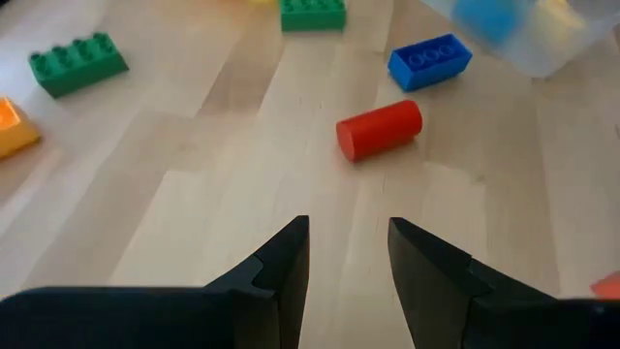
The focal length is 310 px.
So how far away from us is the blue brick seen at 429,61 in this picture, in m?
Roughly 0.269 metres.
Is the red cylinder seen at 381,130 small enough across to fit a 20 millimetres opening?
No.
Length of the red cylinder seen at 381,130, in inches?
Roughly 2.6 inches.
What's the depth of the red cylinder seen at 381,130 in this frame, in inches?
Roughly 8.9 inches.
